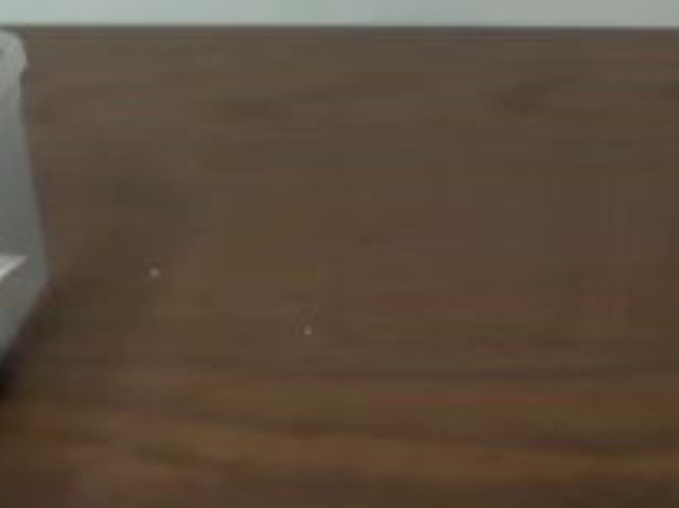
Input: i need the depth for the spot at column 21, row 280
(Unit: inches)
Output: The camera's distance to the spot at column 21, row 280 comes out to 15.7 inches.
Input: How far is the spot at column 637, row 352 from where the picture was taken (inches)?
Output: The distance from the camera to the spot at column 637, row 352 is 14.4 inches.
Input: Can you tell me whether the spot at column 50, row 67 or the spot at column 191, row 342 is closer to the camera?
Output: In the comparison between the spot at column 50, row 67 and the spot at column 191, row 342, the closer to the camera is the spot at column 191, row 342.
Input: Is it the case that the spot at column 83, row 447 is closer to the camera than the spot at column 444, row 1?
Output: Yep
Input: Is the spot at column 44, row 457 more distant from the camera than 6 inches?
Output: Yep
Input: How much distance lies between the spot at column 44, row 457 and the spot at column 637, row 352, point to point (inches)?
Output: Going straight from the spot at column 44, row 457 to the spot at column 637, row 352 covers 7.8 inches.
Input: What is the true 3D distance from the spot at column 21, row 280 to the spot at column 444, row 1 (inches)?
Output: The spot at column 21, row 280 and the spot at column 444, row 1 are 11.6 inches apart.
